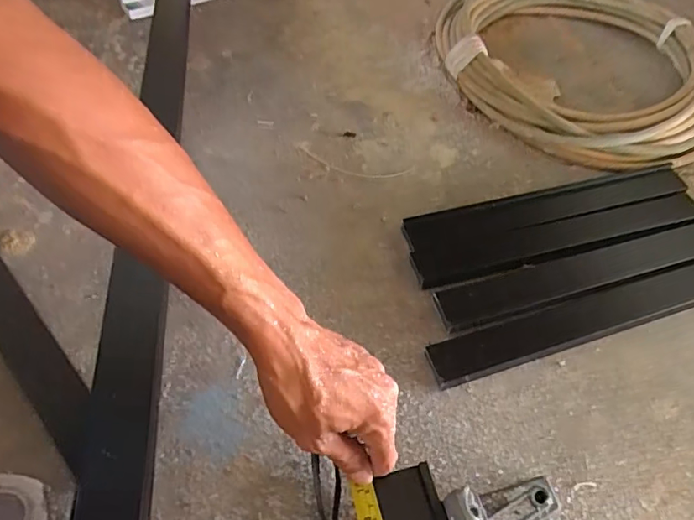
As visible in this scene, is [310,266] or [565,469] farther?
[310,266]

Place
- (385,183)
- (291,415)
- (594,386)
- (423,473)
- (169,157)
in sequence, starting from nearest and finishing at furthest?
(169,157) < (291,415) < (423,473) < (594,386) < (385,183)

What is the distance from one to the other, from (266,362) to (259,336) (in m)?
0.02

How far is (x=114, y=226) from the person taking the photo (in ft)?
0.97

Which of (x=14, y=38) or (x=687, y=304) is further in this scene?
(x=687, y=304)

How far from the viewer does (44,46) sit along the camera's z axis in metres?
0.26

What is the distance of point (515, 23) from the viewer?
873 mm

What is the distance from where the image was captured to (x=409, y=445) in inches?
19.70

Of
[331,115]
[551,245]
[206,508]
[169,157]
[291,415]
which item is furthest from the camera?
[331,115]

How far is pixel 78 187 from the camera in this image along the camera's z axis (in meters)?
0.28

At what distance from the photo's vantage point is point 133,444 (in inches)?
24.30

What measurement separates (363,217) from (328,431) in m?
0.35

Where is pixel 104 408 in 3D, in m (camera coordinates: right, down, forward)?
(-0.283, 0.174, 0.644)

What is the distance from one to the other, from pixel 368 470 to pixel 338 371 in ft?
0.29

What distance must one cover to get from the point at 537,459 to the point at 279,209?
15.74 inches

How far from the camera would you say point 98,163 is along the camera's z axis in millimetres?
275

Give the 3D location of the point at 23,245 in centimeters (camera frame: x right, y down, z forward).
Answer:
(-36.2, -1.7, 62.4)

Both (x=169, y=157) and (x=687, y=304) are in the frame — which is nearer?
(x=169, y=157)

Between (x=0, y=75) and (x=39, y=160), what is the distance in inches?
1.66

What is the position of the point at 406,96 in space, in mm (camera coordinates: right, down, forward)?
(88, -242, 783)

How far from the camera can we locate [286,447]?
497 millimetres

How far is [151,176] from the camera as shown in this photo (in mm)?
290

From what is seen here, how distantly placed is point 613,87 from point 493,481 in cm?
62.9
